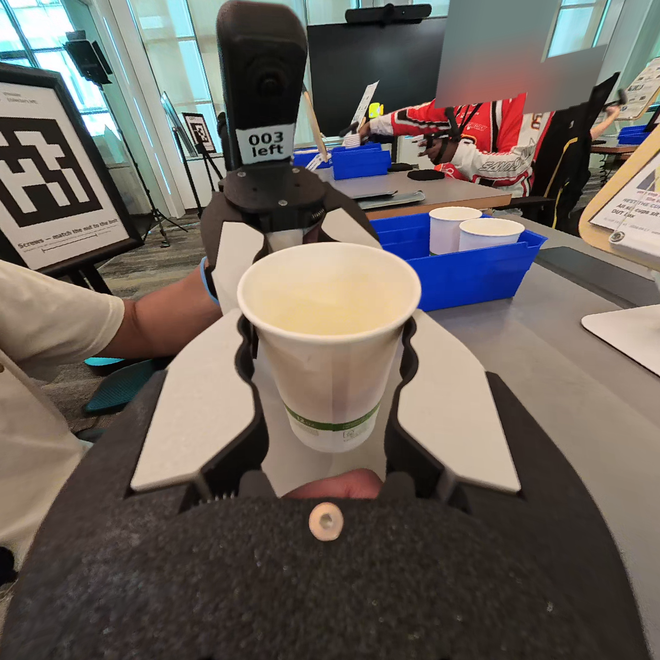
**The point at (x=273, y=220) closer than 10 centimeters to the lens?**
No.

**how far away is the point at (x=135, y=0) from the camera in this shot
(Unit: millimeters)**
About 3461 millimeters.

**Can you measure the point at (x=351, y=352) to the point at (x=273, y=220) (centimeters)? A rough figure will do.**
About 13 centimeters.

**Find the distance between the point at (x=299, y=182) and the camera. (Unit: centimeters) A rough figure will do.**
About 20 centimeters.

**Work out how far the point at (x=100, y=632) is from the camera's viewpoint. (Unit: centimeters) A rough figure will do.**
About 4 centimeters.

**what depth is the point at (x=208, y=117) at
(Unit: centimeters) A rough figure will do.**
About 416 centimeters.

